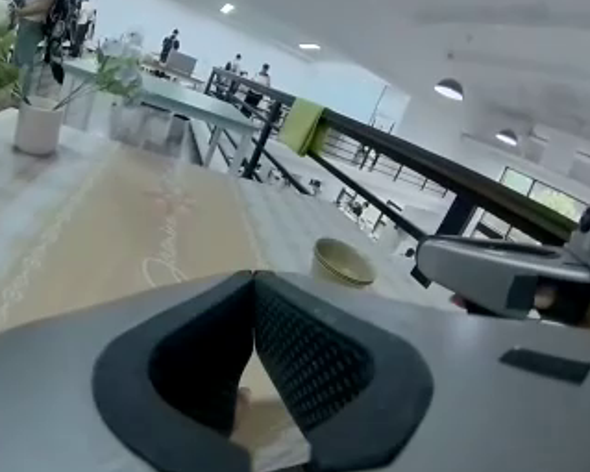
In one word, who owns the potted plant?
Unknown
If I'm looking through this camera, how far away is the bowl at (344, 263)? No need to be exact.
21 inches.
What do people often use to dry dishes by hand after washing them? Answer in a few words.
A tea towel
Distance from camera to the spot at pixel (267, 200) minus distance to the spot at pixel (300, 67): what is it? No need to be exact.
-161 inches.
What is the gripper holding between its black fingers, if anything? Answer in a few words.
Nothing that can be seen
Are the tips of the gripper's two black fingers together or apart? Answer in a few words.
Together, or nearly so
